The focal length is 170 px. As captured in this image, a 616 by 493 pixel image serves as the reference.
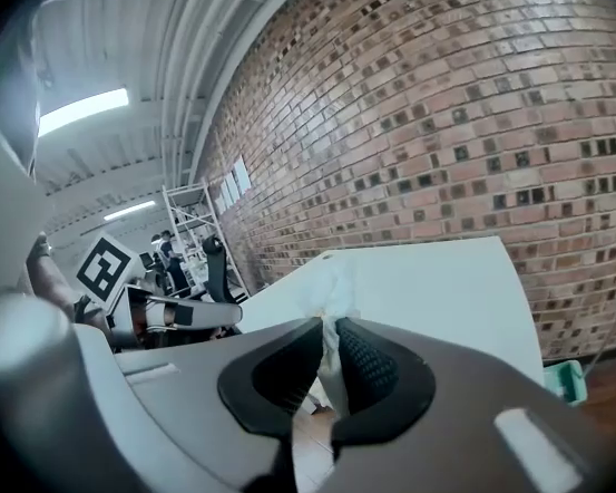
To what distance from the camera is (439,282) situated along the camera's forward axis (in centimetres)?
32.6

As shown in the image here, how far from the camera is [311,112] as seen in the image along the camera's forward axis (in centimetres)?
68.0

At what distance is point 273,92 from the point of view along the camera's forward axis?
78.9cm

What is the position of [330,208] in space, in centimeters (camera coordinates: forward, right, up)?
(83.0, 11.2, 19.6)

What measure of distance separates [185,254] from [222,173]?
46.56 inches

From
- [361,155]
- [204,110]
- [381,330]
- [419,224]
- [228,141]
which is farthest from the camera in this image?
[204,110]

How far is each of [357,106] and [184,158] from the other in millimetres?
3505

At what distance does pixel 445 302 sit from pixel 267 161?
1187 mm

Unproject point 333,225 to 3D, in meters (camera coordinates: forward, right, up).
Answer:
(0.862, 0.134, 0.108)

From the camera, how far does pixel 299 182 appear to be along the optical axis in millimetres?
922

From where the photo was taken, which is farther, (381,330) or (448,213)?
(448,213)

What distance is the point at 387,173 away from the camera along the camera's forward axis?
0.562 meters

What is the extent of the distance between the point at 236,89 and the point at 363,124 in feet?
4.168

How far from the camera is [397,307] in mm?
326

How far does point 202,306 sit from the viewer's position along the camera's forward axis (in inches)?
6.42

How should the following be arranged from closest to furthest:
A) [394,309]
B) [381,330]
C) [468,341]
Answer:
[381,330]
[468,341]
[394,309]

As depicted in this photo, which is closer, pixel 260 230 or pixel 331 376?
pixel 331 376

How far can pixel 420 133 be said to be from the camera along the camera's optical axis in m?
0.415

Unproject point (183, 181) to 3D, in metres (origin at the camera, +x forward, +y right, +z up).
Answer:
(3.187, -2.822, 1.394)

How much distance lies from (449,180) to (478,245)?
23.6 centimetres

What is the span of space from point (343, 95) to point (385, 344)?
83.4 centimetres

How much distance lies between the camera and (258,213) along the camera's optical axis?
138.1 centimetres

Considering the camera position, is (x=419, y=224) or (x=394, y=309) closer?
(x=394, y=309)
